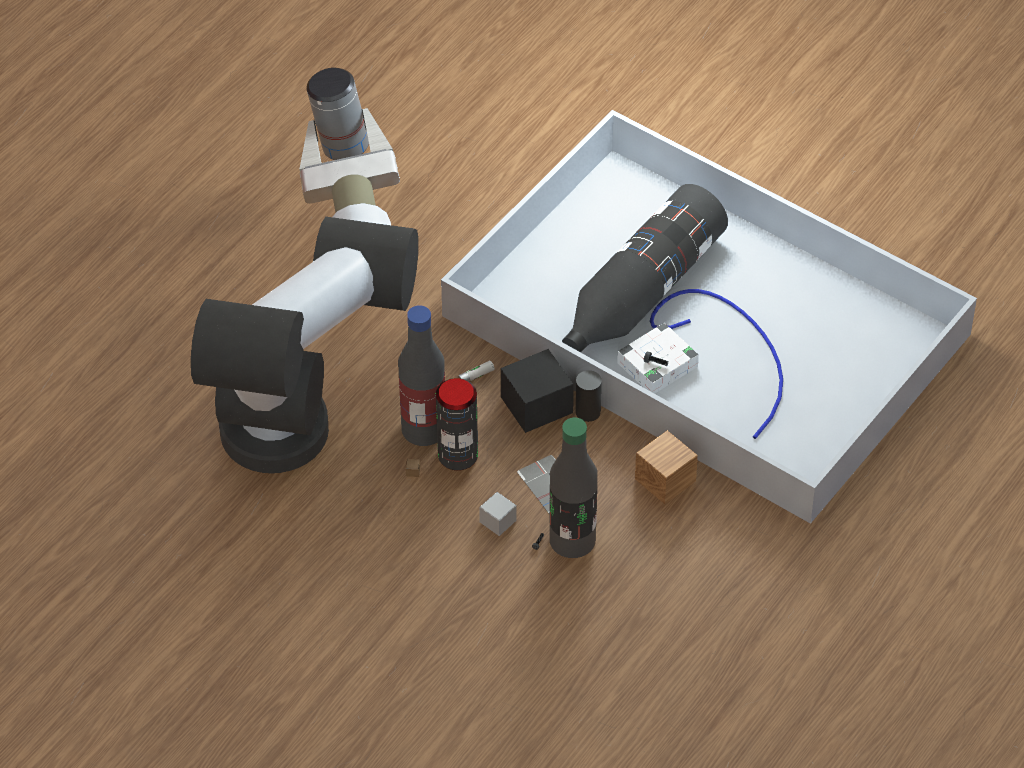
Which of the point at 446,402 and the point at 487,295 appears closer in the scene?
the point at 446,402

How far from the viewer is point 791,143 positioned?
435.0 cm

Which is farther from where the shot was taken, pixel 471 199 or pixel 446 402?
pixel 471 199

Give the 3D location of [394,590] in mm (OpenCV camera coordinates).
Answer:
(-150, 263, 3848)

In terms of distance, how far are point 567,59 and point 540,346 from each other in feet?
1.982

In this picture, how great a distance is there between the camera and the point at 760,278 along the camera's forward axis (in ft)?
13.716

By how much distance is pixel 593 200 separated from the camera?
168.36 inches

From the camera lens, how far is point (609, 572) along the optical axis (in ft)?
12.680

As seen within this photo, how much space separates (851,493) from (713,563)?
0.710 feet

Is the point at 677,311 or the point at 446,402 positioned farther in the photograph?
the point at 677,311

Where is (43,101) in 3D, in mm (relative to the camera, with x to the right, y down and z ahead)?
(-684, -412, 4412)

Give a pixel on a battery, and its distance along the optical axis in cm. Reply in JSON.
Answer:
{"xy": [477, 371], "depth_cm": 406.2}

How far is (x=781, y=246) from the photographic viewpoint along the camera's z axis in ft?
13.841

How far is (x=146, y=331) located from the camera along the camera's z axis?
4.128 metres

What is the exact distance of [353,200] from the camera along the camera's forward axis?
13.103 ft

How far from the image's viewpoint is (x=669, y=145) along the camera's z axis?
424.9 cm

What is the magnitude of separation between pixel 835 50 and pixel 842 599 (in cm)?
99.8

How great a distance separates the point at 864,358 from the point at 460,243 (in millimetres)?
589
